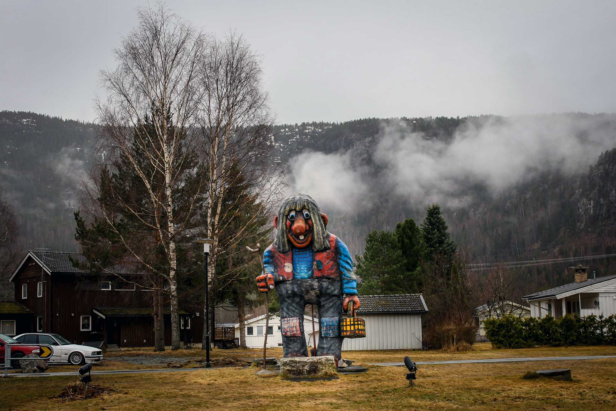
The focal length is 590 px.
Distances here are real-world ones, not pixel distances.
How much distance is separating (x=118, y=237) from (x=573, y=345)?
2158 centimetres

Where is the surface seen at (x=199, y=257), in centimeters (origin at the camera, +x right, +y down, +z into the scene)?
(-539, 255, 2933)

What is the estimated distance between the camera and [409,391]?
11648 mm

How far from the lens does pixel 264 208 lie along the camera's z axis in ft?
90.4

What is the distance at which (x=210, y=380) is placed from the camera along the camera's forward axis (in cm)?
1394

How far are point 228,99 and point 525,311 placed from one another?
40.4 meters

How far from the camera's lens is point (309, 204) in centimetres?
1458

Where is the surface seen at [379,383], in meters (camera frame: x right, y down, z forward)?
(1.55, 3.85, 12.80)

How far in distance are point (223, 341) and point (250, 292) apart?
4.64 m

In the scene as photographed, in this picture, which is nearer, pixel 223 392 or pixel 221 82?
pixel 223 392

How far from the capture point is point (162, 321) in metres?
30.1

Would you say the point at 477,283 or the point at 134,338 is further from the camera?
the point at 477,283

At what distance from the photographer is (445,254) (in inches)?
1827

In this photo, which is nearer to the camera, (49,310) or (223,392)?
(223,392)

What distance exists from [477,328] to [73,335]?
2607cm

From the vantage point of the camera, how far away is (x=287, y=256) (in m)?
14.6

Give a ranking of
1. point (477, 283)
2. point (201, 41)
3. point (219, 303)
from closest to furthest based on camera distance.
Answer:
point (201, 41) < point (219, 303) < point (477, 283)

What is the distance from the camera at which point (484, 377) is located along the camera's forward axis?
14250mm

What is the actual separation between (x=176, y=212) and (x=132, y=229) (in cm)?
294

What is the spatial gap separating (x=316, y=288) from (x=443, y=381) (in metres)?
3.62

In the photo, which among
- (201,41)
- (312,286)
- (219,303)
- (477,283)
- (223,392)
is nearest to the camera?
(223,392)

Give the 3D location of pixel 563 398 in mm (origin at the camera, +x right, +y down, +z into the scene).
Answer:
(4628, 3501, 10734)

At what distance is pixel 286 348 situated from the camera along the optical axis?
14.4 m
